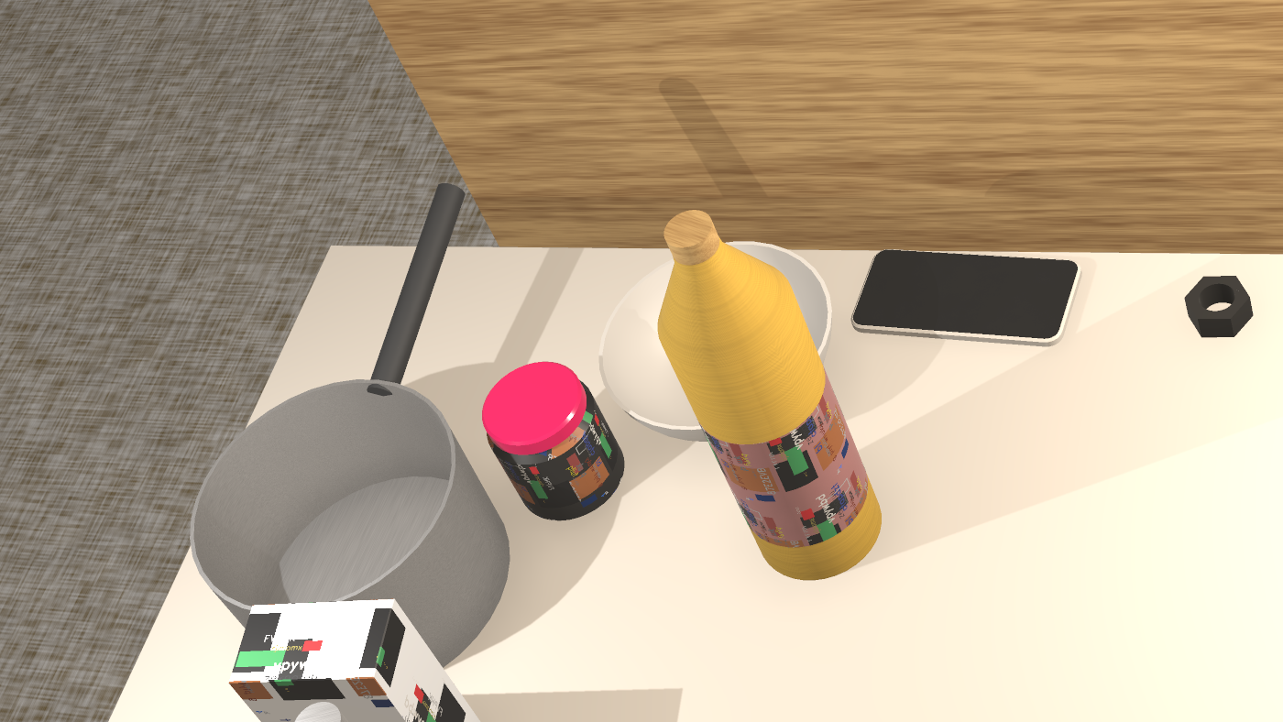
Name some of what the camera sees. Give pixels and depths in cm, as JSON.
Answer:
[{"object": "pot", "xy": [359, 492], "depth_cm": 174.8}, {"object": "phone", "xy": [968, 297], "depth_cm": 167.6}]

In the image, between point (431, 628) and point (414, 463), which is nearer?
point (431, 628)

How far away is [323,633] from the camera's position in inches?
57.19

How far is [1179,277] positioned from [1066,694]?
1.135 ft

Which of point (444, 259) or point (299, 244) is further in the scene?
point (299, 244)

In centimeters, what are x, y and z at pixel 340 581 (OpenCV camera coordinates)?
(-22.1, 16.2, 169.8)

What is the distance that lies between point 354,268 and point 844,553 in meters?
0.561

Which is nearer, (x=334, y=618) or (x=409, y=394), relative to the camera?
(x=334, y=618)

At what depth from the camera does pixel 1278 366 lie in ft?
5.125

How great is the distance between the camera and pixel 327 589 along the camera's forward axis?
169.7cm

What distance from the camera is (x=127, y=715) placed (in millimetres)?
1685

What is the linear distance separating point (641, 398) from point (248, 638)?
1.199ft

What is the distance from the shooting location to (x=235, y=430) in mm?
3050

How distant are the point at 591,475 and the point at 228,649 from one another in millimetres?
302

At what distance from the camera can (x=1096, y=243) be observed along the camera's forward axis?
1.993 metres

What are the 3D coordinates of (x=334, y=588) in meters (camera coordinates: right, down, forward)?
(-0.226, 0.167, 1.695)

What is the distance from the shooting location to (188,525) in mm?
2966

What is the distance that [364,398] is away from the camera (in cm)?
167.6
